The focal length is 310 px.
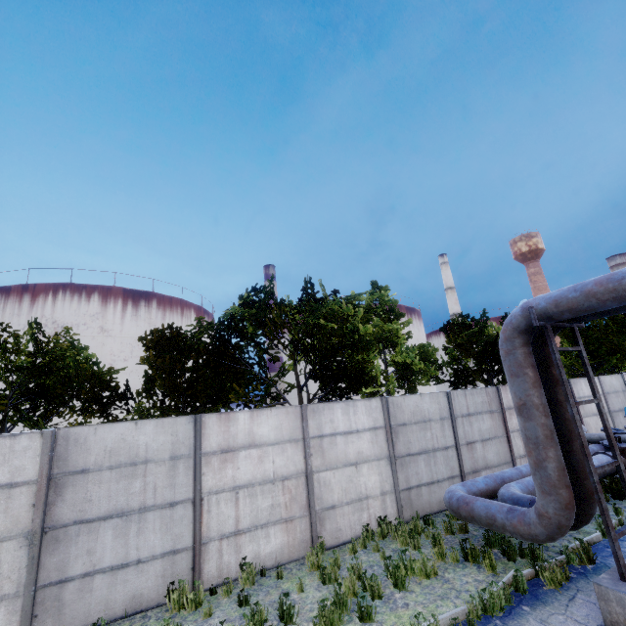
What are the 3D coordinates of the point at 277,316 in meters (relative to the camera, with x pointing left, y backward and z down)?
(1.22, -10.73, 0.12)

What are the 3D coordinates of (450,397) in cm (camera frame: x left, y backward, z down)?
(-505, -1150, 311)

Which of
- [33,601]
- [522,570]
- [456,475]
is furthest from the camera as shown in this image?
[456,475]

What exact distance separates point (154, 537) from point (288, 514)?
3.11 meters

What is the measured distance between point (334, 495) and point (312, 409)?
7.85ft

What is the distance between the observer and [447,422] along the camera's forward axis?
441 inches

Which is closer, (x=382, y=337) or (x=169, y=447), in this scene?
(x=169, y=447)

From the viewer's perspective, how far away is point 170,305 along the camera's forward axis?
72.0m

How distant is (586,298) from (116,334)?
7201 cm

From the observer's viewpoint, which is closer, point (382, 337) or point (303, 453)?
point (303, 453)

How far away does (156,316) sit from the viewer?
2702 inches

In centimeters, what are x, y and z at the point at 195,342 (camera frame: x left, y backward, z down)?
(441, -1170, 112)

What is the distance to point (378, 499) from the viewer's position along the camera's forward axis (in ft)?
30.5

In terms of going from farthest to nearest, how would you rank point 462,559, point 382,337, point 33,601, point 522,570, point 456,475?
point 382,337
point 456,475
point 462,559
point 522,570
point 33,601

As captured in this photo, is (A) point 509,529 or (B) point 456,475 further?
(B) point 456,475

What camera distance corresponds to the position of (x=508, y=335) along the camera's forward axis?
654cm

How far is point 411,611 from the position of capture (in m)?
5.62

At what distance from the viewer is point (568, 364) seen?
84.0 feet

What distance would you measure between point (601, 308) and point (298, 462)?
7500 millimetres

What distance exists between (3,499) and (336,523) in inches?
290

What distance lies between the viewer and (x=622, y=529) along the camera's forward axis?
208 inches

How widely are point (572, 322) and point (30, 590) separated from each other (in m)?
11.5

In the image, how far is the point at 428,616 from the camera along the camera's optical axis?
5457 mm
